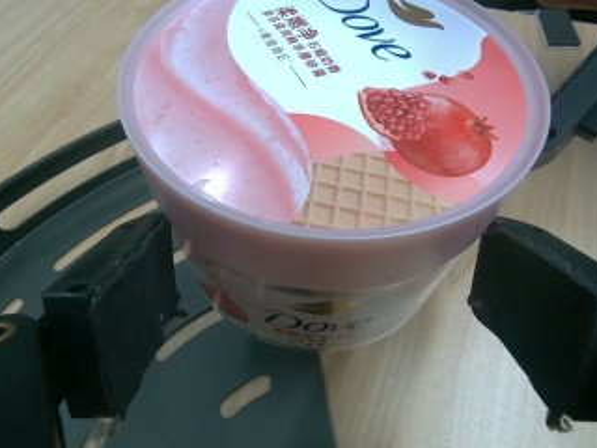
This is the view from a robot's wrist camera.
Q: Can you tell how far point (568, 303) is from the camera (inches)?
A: 2.7 inches
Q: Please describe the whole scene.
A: A round pink Dove tub is seen from above, positioned between two black gripper jaws. Beneath it are a dark slotted piece and a light wood-grain surface. A few other dark items are partly visible at the upper right.
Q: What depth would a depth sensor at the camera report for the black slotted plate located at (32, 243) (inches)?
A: 8.7 inches
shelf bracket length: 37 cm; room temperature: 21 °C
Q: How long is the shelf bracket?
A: The shelf bracket is 37 cm long.
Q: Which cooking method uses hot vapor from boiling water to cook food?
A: Steaming
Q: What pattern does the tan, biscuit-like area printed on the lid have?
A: A waffle-like grid
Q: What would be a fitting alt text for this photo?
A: A round pink tub with a printed lid sits between two black gripper jaws above a light wooden surface.
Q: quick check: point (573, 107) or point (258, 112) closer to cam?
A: point (258, 112)
